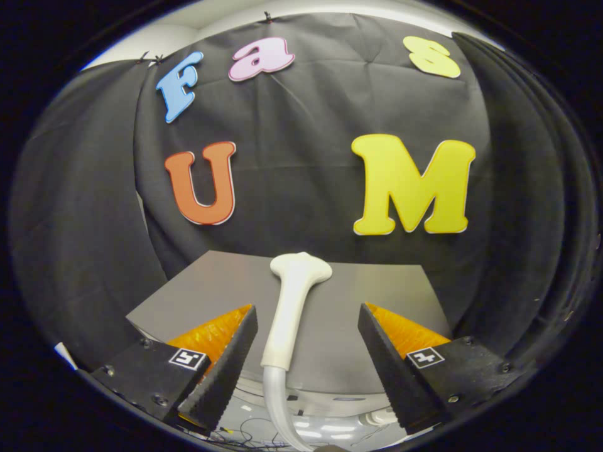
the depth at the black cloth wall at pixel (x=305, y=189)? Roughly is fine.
Approx. 50 cm.
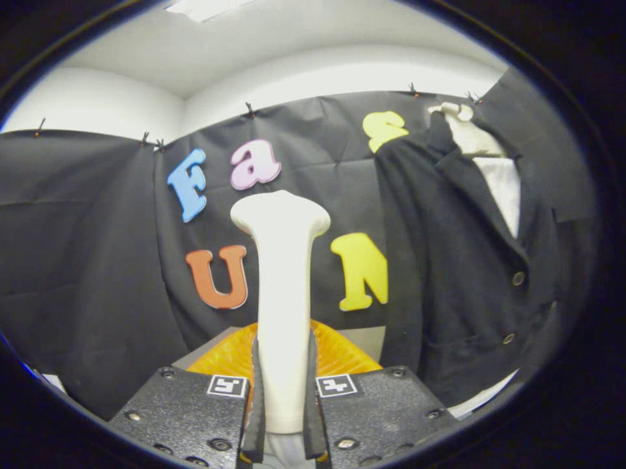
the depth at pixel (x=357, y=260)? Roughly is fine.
Approx. 68 cm.
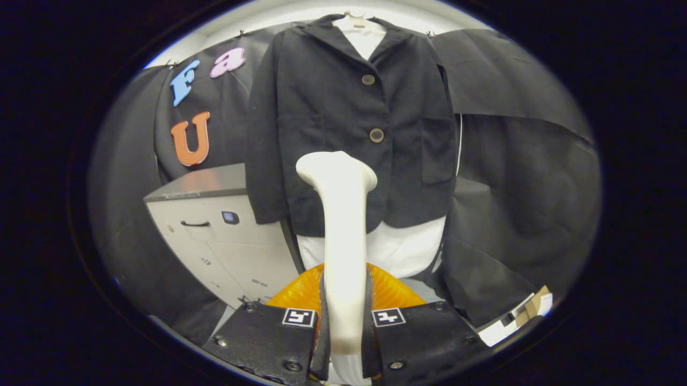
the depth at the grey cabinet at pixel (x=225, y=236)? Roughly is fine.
Approx. 34 cm.
